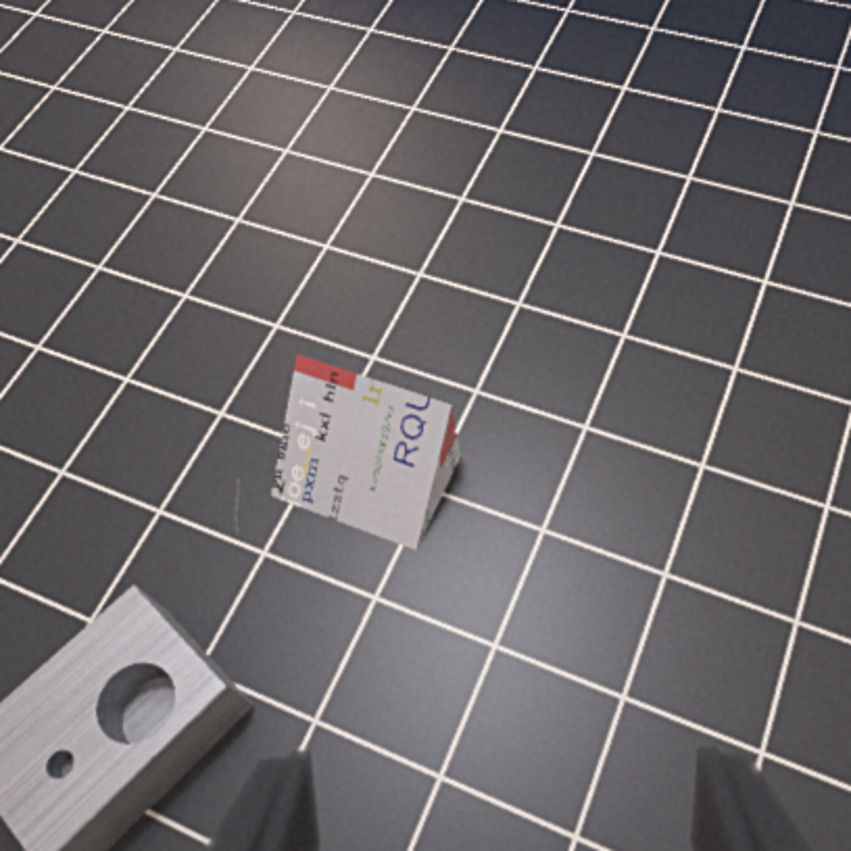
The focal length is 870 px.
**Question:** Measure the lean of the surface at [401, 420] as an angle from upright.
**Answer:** ~47°.

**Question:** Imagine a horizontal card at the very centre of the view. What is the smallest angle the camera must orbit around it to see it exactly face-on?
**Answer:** ~30°.

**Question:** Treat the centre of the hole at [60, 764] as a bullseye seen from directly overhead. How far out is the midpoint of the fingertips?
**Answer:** ~14.6 centimetres.

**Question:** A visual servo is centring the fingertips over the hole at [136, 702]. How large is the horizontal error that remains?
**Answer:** ~13.2 centimetres.

